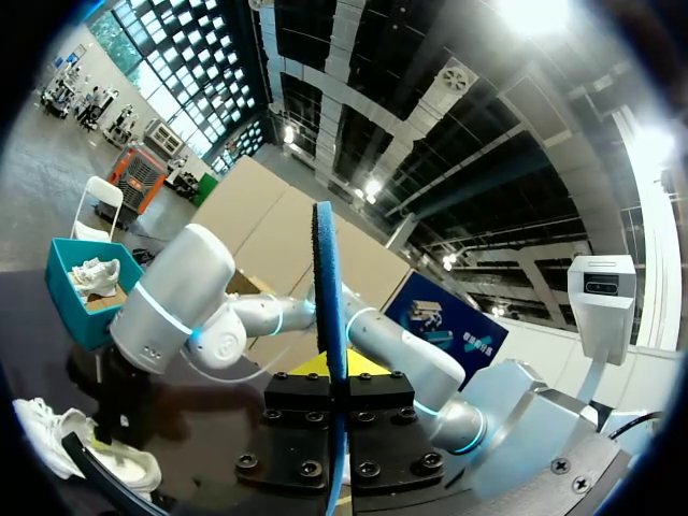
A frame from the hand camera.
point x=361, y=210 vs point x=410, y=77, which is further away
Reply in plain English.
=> Out of point x=361, y=210 and point x=410, y=77, the one further from the camera is point x=361, y=210.
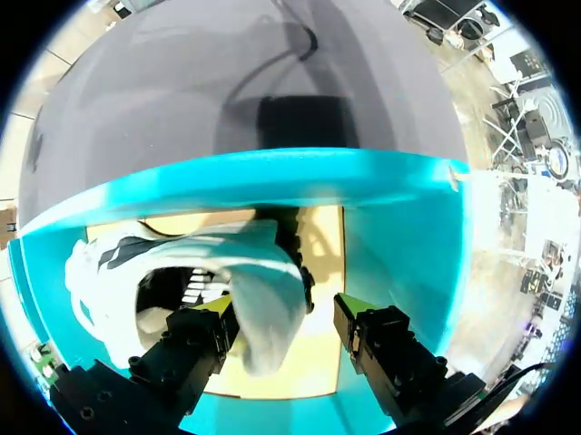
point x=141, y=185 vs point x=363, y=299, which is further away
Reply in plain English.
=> Out of point x=141, y=185 and point x=363, y=299, the one further from the camera is point x=363, y=299.
